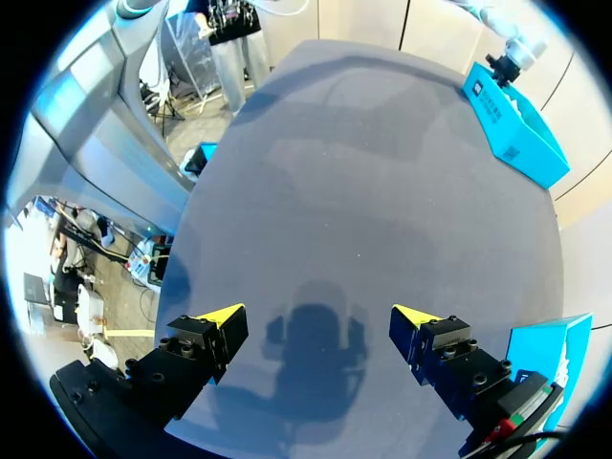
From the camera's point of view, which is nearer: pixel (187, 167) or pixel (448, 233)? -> pixel (448, 233)
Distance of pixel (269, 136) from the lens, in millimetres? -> 350 mm
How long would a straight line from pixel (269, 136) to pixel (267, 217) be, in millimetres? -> 176 mm
